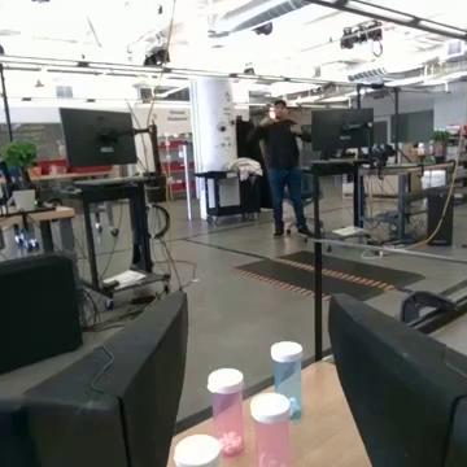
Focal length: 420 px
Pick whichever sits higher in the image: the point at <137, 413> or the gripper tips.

The gripper tips.

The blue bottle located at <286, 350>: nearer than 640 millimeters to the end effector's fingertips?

Yep.

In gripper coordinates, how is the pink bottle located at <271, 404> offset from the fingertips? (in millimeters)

23 millimeters right; 149 millimeters down; 134 millimeters forward.

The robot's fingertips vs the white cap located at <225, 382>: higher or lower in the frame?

Higher.

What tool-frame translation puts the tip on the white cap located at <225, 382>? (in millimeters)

8 millimeters left; 155 millimeters down; 164 millimeters forward.

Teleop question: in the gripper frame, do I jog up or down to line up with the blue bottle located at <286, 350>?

Down.

